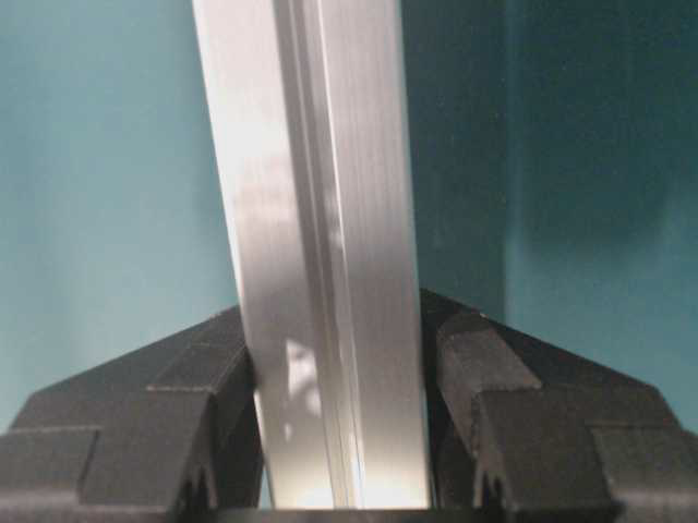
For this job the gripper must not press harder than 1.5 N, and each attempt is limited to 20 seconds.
1. How far does the camera sit from the spot at 628,117, in metres?
0.165 m
2. Length of the straight line joining the spot at 254,59 and the rail located at 316,195, in metres?
0.023 m
3. What's the depth of the spot at 254,59 in this frame, in metres?
0.107 m
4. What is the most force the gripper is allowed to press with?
The gripper may press with at most 1.5 N.
5. closer one? the spot at 626,259 / the rail located at 316,195
the rail located at 316,195
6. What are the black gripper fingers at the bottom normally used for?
Grasping and holding things
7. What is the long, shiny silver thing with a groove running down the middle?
A metal bar or strip
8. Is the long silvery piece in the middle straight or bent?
Straight
